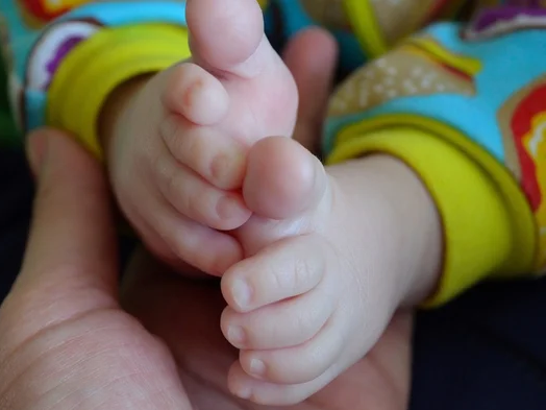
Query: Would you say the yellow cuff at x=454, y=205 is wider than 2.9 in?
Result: No
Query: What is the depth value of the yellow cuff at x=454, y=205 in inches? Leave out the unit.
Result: 12.1
